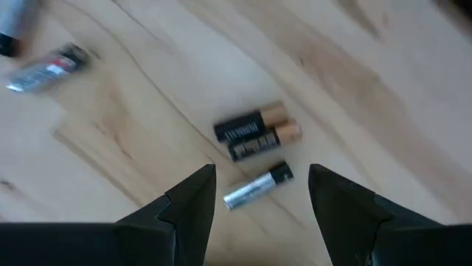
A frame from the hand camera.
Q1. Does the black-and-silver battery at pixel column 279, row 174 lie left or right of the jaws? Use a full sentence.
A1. The black-and-silver battery at pixel column 279, row 174 is positioned to the gripper's right.

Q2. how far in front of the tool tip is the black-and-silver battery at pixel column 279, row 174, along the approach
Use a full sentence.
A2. Along the tool axis, the black-and-silver battery at pixel column 279, row 174 sits beyond the tool tip by 1.9 inches.

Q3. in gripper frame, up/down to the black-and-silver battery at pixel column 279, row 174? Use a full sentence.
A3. To bring the jaws onto the black-and-silver battery at pixel column 279, row 174 vertically in the wrist view, the gripper should travel 1.1 inches down.

